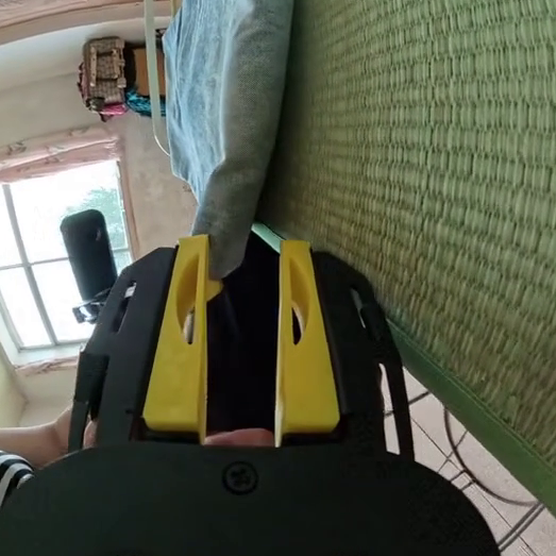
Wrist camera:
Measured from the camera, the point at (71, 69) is 6.4 feet away.
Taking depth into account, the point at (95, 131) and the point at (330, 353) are 10.5 feet apart.
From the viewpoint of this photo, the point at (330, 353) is 0.3 feet away.
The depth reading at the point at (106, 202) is 9.5 feet.
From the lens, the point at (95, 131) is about 7.6 feet away.
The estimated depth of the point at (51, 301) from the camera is 10.7 feet.
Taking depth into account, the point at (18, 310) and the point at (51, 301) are 1.9 feet apart.
